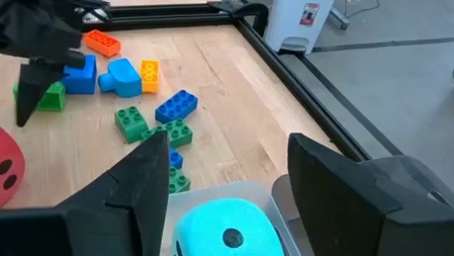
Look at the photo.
How should I move, left or right, to get my gripper in line with the blue brick seen at 177,107? -> left
Please estimate how far the blue brick seen at 177,107 lies ahead of the gripper tips along its pointing axis. I need it in centimetres. -> 34.4 cm
